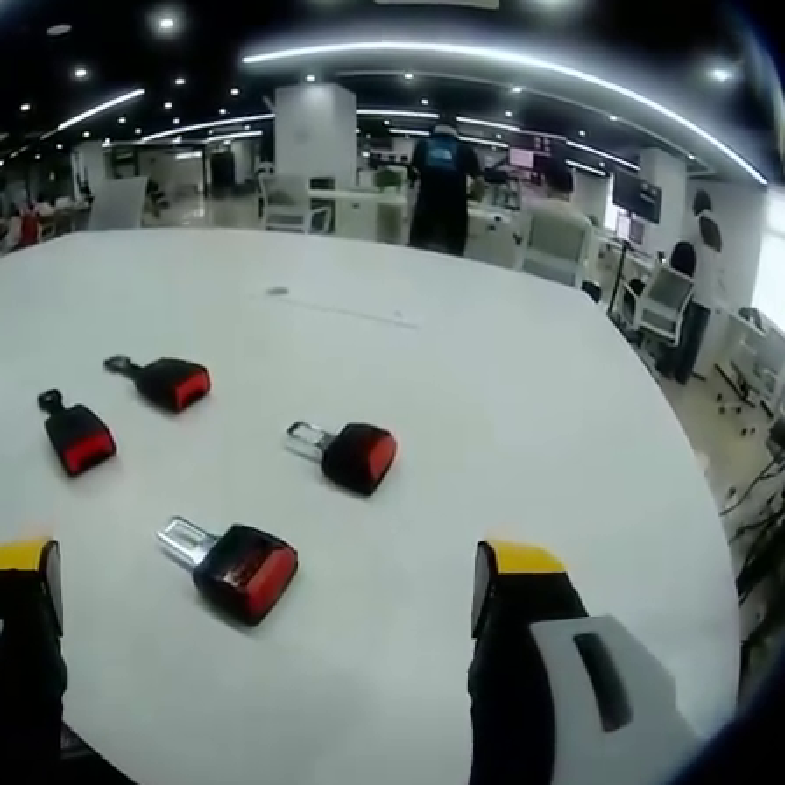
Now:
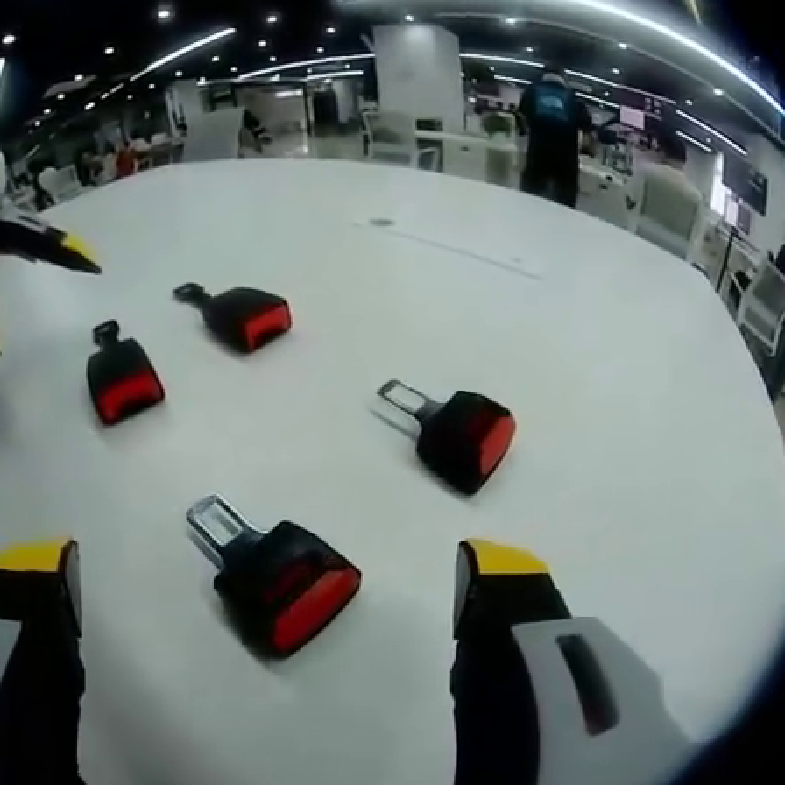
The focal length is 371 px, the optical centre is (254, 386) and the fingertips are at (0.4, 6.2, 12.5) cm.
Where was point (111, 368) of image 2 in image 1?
[69, 429]
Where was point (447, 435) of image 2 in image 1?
[343, 456]
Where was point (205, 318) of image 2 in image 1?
[137, 385]
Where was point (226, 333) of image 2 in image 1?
[158, 397]
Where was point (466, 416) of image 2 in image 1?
[356, 440]
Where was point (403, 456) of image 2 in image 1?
[312, 475]
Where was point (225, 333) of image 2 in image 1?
[156, 397]
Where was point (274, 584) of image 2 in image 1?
[237, 568]
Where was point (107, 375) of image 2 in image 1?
[68, 435]
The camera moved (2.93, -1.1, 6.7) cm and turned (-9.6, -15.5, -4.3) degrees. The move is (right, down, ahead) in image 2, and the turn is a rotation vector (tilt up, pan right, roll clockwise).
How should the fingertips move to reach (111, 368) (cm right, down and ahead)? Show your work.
In image 1: (69, 429)
Lens distortion: too large to triangulate
Depth ~ 26.2 cm
Right of the camera ~ -10.7 cm
Down from the camera ~ -1.3 cm
Offset = (right, down, depth) - fingertips = (-10.7, -1.3, 26.2) - (0.4, 6.2, 12.5) = (-11.1, -7.5, 13.7) cm
Between the fingers? no
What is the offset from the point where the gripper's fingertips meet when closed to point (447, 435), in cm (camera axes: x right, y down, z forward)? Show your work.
In image 1: (343, 456)
Lens distortion: too large to triangulate
Depth ~ 17.7 cm
Right of the camera ~ 10.2 cm
Down from the camera ~ 2.6 cm
Offset = (right, down, depth) - fingertips = (10.2, 2.6, 17.7) - (0.4, 6.2, 12.5) = (9.8, -3.6, 5.2) cm
Between the fingers? no
